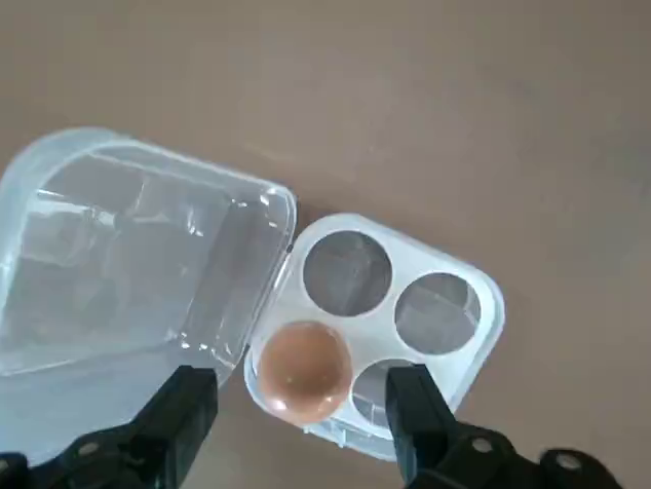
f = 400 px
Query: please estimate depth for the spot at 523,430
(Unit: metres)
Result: Looks like 0.228 metres.
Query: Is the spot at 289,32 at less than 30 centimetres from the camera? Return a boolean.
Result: True
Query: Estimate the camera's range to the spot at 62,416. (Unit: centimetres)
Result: About 12.6 centimetres.
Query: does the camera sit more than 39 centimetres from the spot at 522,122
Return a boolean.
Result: False
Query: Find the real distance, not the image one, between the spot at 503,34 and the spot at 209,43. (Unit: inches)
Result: Just about 5.6 inches.
